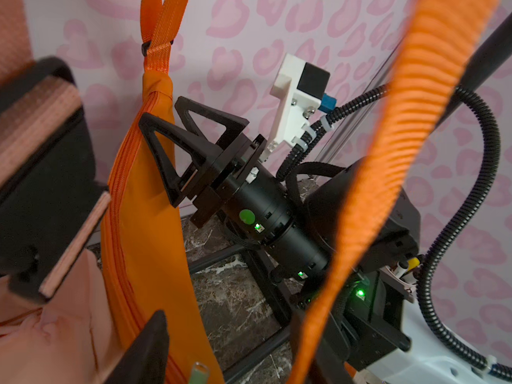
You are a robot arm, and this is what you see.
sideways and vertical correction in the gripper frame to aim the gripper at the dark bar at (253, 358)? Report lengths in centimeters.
3.7 centimeters right, 31.1 centimeters down
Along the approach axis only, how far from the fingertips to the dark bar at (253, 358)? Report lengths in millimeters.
165 millimeters
